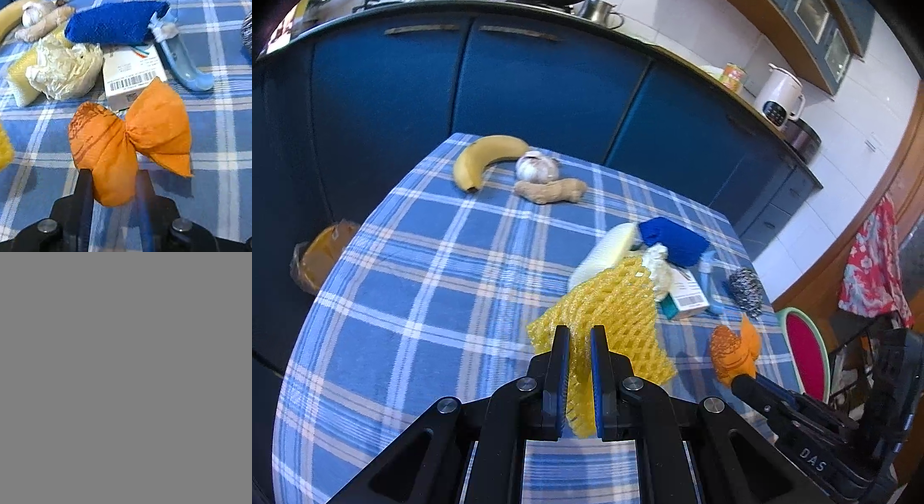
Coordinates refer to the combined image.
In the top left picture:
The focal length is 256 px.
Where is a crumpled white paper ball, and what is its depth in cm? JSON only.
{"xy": [63, 71], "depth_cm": 19.7}
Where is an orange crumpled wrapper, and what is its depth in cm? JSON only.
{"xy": [129, 135], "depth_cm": 12.5}
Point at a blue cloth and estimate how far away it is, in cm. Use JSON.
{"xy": [116, 28], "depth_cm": 21.1}
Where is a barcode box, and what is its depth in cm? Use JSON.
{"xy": [133, 79], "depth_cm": 19.9}
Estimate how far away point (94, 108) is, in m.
0.137
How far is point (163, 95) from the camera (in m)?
0.135
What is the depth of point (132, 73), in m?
0.204
